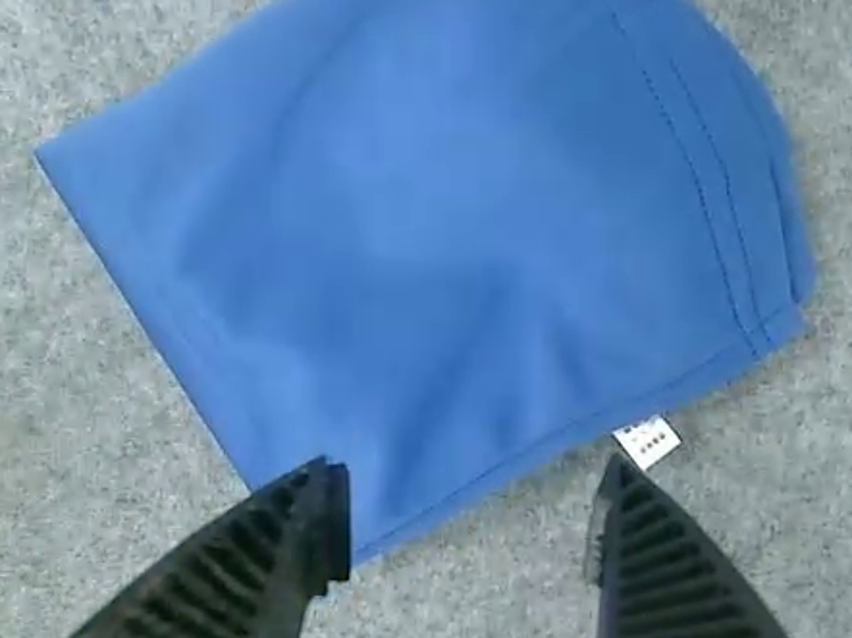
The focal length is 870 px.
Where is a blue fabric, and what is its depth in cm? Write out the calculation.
Location: (459, 216)
Endpoints: (186, 388), (731, 46)
Span in the image = √((731 − 186)² + (388 − 46)²) = 643 px
True span ≈ 16.9 cm
Distance from the camera = focal length × true span ÷ span in the image = 870 × 16.9 ÷ 643 = 22.9 cm
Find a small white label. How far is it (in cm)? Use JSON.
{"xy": [648, 442], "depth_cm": 24.4}
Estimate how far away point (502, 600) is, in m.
0.271
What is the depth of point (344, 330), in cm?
23.6
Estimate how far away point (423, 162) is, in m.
0.228
